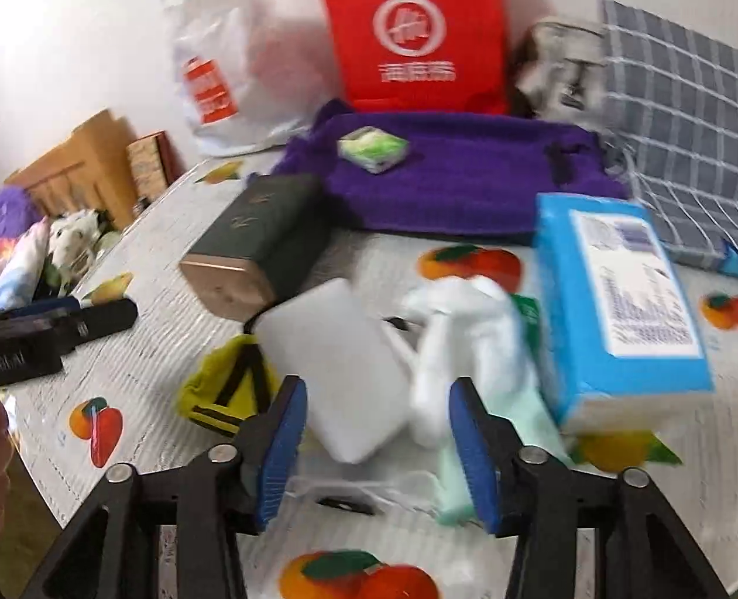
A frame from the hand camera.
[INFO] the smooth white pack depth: 6.7 inches.
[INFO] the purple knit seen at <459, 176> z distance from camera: 14.1 inches.
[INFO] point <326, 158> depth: 16.3 inches.
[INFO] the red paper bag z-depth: 13.8 inches.
